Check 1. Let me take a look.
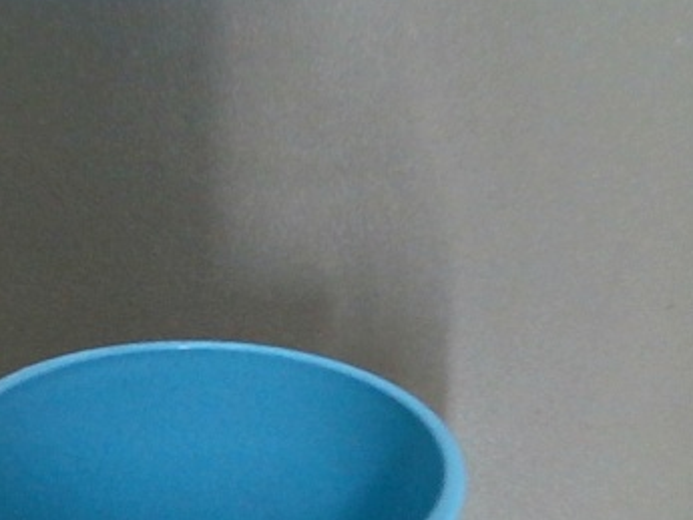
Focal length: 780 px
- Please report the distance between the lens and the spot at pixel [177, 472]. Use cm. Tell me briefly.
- Close to 14.4cm.
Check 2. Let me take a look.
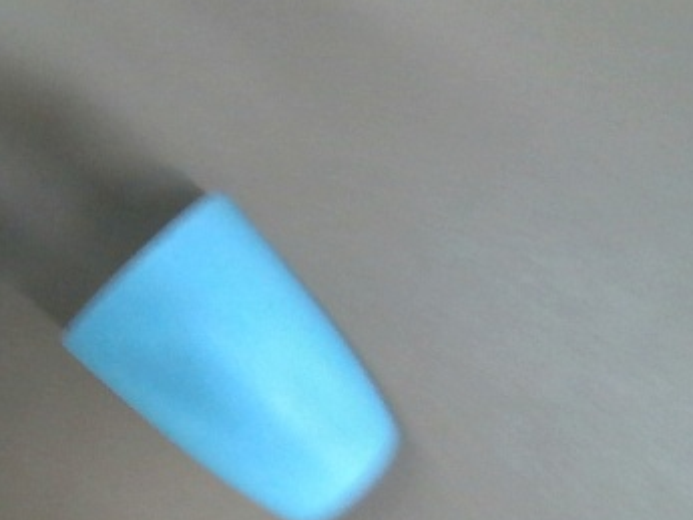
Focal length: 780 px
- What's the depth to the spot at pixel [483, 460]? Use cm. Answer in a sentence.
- I'd estimate 30.8cm.
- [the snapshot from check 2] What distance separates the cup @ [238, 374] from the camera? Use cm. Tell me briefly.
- Somewhere near 24.9cm.
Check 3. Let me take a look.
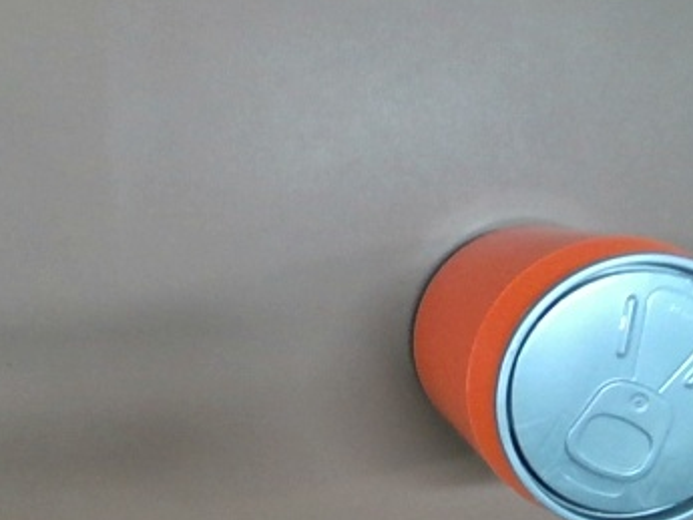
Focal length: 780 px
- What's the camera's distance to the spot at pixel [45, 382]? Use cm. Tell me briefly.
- Depth: 62.2cm.
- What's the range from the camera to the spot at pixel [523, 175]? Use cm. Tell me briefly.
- 64.8cm.
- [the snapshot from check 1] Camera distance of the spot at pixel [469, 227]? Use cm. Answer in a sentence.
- I'd estimate 17.0cm.
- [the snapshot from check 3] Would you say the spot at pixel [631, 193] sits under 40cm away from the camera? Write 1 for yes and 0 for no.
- 0
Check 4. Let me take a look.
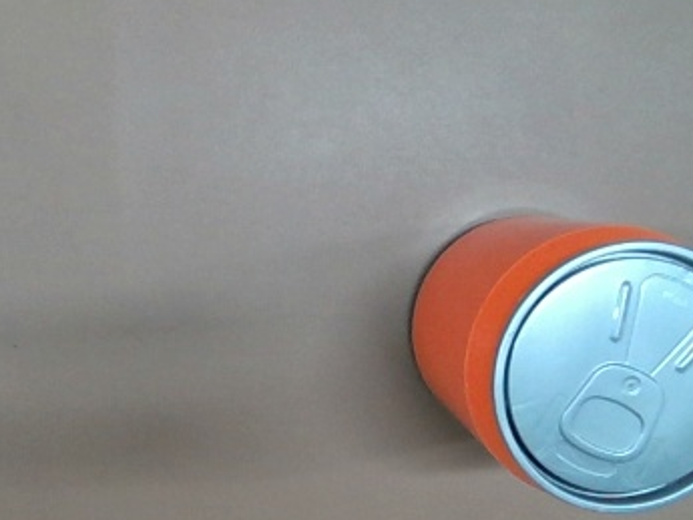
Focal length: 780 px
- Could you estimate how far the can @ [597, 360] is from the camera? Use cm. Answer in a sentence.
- It's 47.5cm away.
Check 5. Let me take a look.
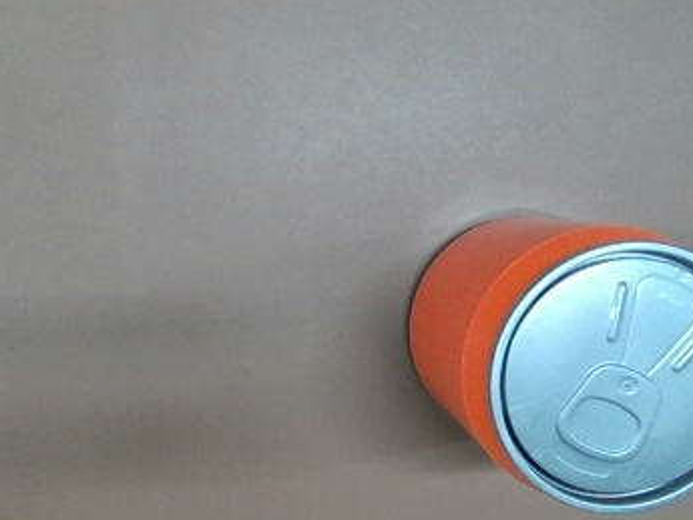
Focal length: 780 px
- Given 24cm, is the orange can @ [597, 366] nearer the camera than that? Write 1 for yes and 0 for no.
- 0
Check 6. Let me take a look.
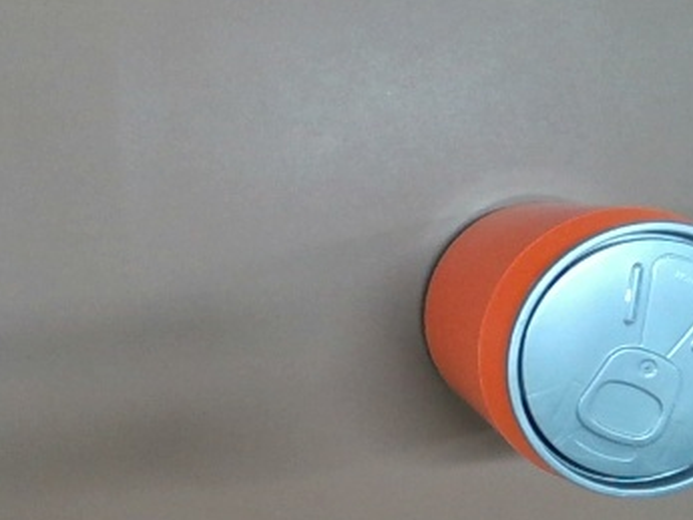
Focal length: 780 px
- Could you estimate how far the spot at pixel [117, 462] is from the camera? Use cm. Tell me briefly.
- 64.9cm or so.
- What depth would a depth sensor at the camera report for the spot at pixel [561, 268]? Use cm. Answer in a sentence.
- Its depth is about 46.6cm.
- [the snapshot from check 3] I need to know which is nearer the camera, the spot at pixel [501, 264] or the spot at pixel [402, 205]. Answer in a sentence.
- The spot at pixel [501, 264] is in front.
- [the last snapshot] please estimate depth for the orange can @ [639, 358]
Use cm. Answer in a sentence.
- Its depth is about 47.3cm.
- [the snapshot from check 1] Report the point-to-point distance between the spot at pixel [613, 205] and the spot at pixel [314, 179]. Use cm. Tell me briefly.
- Close to 6.5cm.
